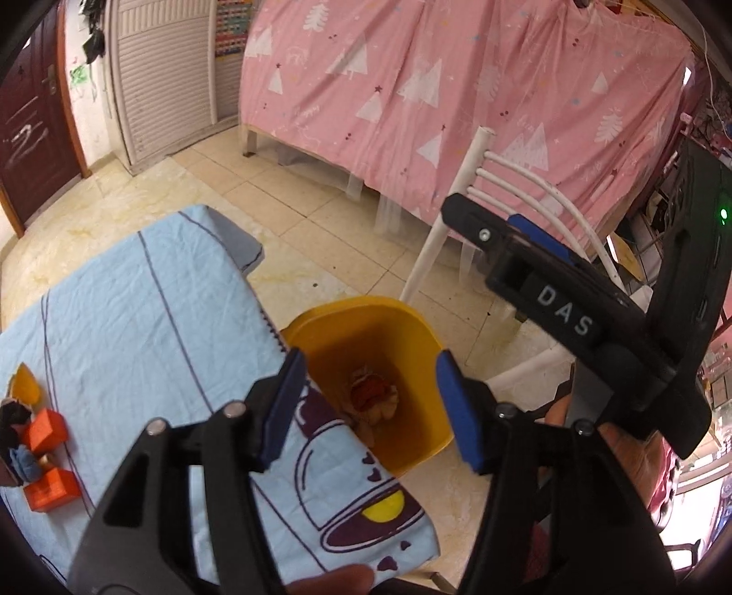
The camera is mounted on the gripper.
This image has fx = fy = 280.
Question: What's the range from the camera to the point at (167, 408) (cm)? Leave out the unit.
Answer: 15.6

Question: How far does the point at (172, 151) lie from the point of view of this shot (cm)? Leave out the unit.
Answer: 151.1

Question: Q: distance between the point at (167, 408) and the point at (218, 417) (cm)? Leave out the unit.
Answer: 14.5

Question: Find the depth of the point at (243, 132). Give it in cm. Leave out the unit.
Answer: 147.1

